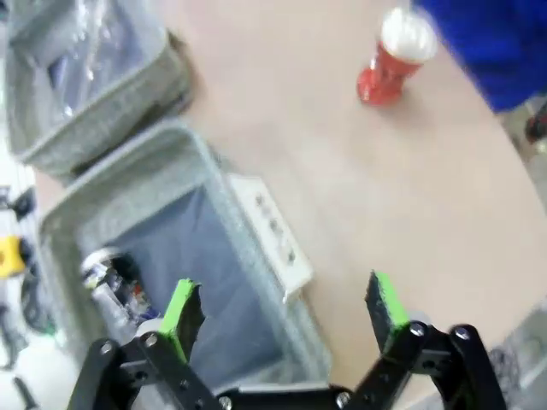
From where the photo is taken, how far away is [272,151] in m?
0.33

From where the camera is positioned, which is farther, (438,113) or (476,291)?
(438,113)

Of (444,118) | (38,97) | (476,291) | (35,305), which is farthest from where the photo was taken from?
(35,305)

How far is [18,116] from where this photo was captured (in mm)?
296

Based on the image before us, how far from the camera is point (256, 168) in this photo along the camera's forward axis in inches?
13.15

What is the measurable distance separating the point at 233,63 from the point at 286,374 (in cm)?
35.8

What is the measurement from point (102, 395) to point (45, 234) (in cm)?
29.0

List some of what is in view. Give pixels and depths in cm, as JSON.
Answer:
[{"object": "grey basket", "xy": [184, 157], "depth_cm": 32.4}, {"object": "crushed black can", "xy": [112, 277], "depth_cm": 28.5}, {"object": "red dented can", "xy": [393, 55], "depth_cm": 21.1}]

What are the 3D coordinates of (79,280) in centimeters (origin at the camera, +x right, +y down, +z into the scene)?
(-22.8, 8.1, 31.1)

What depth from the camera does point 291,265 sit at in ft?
0.93

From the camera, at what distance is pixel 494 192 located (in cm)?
29.5

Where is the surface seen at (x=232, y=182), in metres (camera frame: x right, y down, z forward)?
(-0.036, -0.026, 0.271)

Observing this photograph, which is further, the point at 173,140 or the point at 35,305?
the point at 35,305

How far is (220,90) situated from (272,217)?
17.1cm

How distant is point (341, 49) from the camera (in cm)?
34.0

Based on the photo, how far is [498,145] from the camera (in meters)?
0.30

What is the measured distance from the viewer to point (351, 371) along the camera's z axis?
0.29 meters

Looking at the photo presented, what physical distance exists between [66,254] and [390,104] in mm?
409
